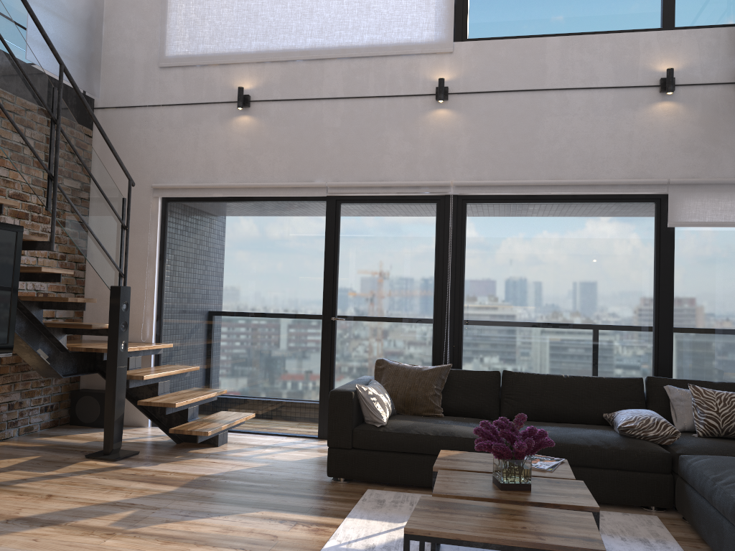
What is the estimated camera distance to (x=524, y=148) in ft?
16.5

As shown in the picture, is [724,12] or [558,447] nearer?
[558,447]

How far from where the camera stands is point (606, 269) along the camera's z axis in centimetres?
495

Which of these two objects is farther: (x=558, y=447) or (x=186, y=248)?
(x=186, y=248)

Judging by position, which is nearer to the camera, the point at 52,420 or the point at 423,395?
the point at 423,395

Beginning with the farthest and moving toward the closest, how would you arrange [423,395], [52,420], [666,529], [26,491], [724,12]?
[52,420], [724,12], [423,395], [26,491], [666,529]

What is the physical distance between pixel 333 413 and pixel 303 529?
97 centimetres

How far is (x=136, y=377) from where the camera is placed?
15.3ft

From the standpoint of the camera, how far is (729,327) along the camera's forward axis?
475cm

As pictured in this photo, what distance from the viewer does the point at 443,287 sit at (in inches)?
203

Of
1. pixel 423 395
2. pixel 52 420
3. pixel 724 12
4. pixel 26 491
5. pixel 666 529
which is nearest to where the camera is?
pixel 666 529

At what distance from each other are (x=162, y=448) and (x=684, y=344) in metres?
4.01

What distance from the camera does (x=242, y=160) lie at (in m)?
5.53

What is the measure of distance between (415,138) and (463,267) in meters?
1.14

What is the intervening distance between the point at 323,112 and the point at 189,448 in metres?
2.93

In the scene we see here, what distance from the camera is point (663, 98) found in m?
4.84

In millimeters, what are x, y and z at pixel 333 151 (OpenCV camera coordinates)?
(-287, -1126, 5364)

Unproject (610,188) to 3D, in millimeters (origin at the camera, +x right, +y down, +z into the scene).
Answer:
(1863, -744, 4881)

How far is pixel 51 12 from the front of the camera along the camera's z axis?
5.19 m

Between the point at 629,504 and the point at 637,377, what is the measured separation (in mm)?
1043

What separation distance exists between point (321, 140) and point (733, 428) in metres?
3.68

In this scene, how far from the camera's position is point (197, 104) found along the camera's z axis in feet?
18.5

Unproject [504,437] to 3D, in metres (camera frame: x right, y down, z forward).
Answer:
(0.57, 0.64, 2.66)
